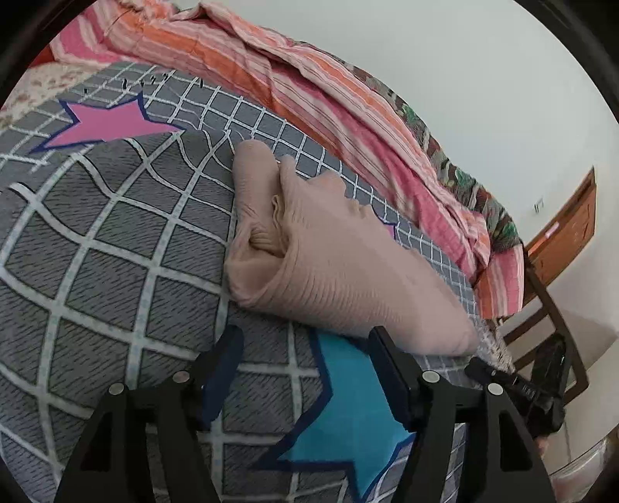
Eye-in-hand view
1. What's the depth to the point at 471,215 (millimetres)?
~621 mm.
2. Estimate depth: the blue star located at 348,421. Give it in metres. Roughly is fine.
~0.13 m.
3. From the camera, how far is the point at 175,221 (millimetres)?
~130 mm.
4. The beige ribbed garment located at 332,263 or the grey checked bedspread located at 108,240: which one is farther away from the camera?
The beige ribbed garment.
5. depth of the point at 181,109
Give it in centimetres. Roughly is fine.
~23 cm.
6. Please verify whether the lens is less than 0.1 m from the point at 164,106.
No.
